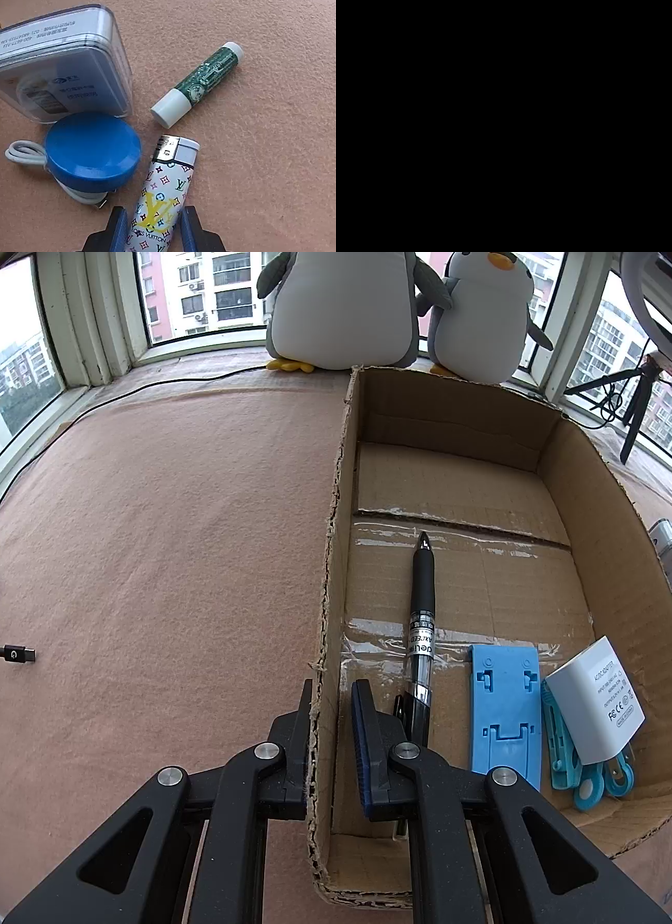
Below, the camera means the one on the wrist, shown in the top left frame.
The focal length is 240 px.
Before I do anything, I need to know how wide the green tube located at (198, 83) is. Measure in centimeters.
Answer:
1.6cm.
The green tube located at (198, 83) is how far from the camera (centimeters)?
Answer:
12.9cm.
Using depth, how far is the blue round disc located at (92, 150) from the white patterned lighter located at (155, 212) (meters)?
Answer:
0.044m.
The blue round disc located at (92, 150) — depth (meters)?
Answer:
0.114m.
